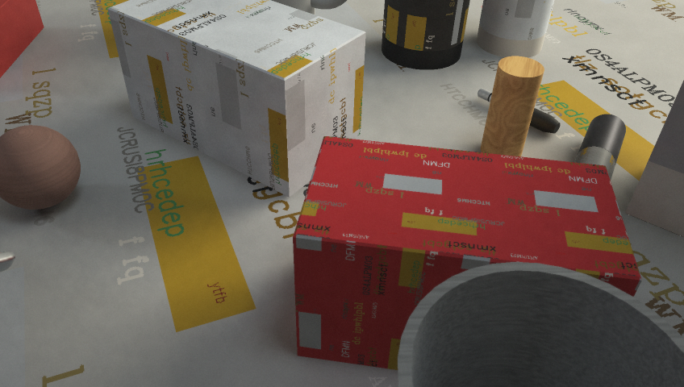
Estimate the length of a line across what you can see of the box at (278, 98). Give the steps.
Physical size ≈ 14.5 cm
Endpoints: (126, 90), (361, 103)
Size in the image = √((361 - 126)² + (103 - 90)²) = 235 px
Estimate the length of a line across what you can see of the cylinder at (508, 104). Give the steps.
Physical size ≈ 2.3 cm
Endpoints: (490, 101), (532, 110)
Size in the image = √((532 - 490)² + (110 - 101)²) = 43 px
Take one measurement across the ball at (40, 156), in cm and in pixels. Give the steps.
Physical size ≈ 4.1 cm
Endpoints: (40, 126), (40, 208)
Size in the image = 208 - 126 = 82 px
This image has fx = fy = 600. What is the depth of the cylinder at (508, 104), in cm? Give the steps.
Depth = focal length × physical size / size in the image = 600 × 2.3 / 43 = 32.1 cm
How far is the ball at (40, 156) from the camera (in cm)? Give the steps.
Depth = focal length × physical size / size in the image = 600 × 4.1 / 82 = 30.0 cm
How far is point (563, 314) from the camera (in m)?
0.158
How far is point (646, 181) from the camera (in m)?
0.303
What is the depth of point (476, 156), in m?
0.239
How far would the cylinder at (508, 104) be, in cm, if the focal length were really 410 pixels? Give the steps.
Depth = focal length × physical size / size in the image = 410 × 2.3 / 43 = 21.9 cm
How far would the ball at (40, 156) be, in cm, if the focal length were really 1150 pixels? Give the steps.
Depth = focal length × physical size / size in the image = 1150 × 4.1 / 82 = 57.5 cm
